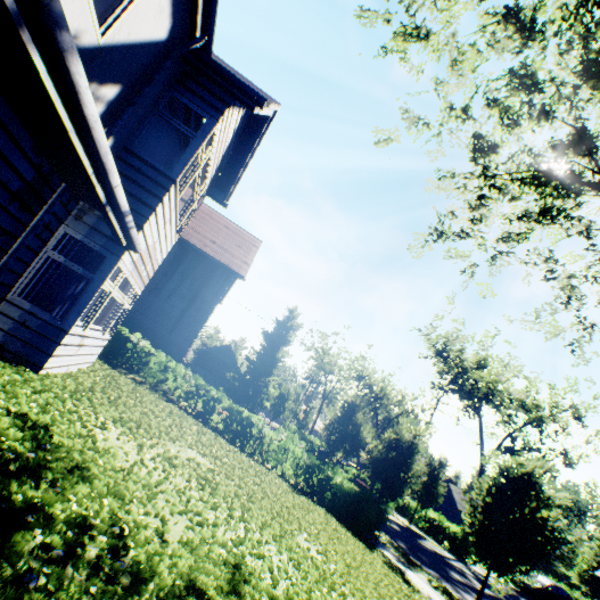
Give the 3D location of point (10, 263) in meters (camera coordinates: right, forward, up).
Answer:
(-4.38, 5.29, 0.55)

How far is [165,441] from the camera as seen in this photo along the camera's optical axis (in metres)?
8.16

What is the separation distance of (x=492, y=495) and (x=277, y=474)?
8.63 meters

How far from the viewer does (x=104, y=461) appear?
4692mm

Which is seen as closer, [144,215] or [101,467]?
[101,467]

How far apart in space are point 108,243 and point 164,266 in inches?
519

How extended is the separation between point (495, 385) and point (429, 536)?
16.1 m

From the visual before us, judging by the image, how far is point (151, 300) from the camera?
61.8 feet

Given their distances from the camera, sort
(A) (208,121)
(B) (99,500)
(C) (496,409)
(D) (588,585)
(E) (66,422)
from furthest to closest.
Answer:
(D) (588,585) > (C) (496,409) > (A) (208,121) > (E) (66,422) > (B) (99,500)

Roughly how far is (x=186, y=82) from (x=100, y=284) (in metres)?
4.50

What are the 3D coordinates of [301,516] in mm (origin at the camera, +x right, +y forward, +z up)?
(17, 10327, -6284)

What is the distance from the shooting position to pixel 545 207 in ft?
53.1

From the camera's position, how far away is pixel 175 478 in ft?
20.1

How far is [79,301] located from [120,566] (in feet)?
15.6

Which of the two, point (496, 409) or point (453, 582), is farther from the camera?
point (496, 409)

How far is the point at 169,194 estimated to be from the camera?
23.7ft

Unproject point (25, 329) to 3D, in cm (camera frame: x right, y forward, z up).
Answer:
(-476, 602, -51)

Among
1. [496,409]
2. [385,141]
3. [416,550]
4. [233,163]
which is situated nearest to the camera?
[233,163]

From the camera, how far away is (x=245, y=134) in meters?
11.0

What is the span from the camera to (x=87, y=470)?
13.2 feet

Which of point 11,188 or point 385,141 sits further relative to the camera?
point 385,141

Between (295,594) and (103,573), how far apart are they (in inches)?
117

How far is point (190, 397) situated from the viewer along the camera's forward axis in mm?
15080
